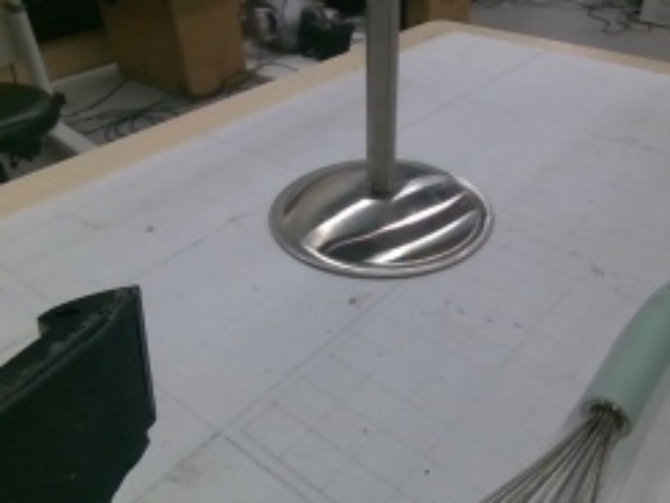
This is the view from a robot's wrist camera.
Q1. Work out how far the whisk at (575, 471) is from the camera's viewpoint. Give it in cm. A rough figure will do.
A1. 23 cm

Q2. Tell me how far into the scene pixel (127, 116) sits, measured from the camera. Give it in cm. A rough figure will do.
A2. 222 cm

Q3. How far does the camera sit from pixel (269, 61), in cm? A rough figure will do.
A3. 252 cm

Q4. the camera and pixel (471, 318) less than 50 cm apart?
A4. yep

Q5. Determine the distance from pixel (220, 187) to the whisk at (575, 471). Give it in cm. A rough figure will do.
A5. 31 cm

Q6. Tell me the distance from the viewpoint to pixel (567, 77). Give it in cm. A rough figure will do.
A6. 61 cm

